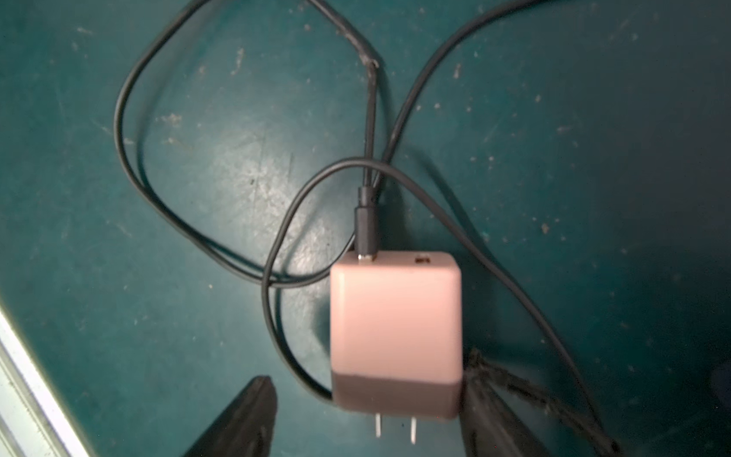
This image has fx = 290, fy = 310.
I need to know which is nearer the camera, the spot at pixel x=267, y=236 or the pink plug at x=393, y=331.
The pink plug at x=393, y=331

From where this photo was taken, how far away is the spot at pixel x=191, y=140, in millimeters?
119 millimeters

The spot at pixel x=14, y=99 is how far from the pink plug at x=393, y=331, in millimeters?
195 millimeters

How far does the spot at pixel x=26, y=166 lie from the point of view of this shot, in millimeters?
134 millimeters

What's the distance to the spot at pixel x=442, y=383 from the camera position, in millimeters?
83 millimeters

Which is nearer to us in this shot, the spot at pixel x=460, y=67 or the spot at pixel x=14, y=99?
The spot at pixel x=460, y=67

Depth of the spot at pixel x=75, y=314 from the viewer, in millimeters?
139 millimeters

